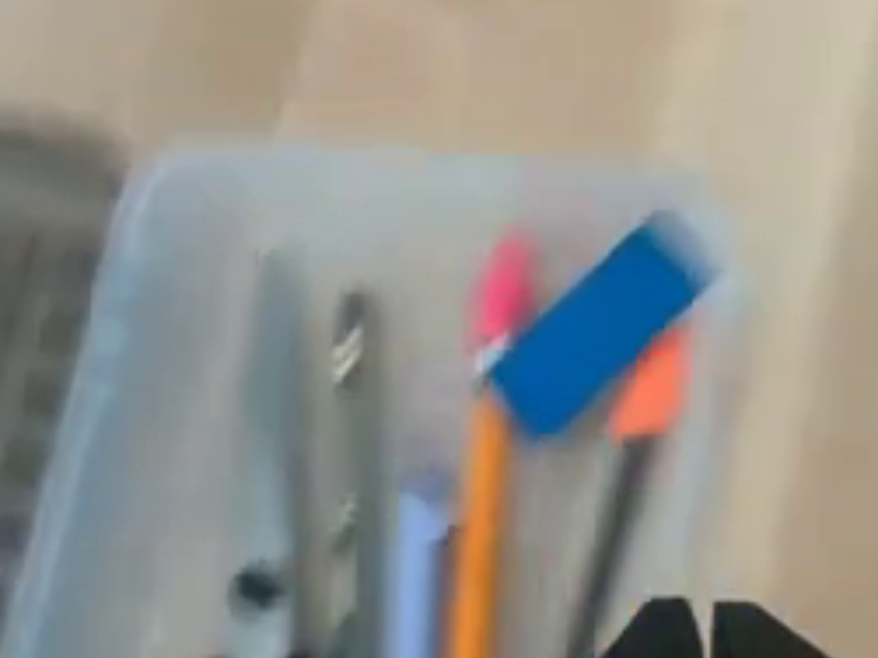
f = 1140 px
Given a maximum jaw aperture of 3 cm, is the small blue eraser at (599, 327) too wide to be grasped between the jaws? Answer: Nope.
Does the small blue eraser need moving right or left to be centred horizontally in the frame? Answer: left
